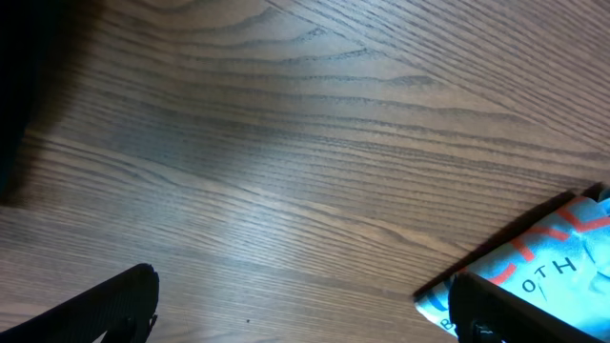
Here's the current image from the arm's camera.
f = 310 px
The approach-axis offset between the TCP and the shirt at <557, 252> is 13.0 cm.
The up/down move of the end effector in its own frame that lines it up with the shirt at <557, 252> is 10.1 cm down.
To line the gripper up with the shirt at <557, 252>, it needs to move 21.0 cm right.
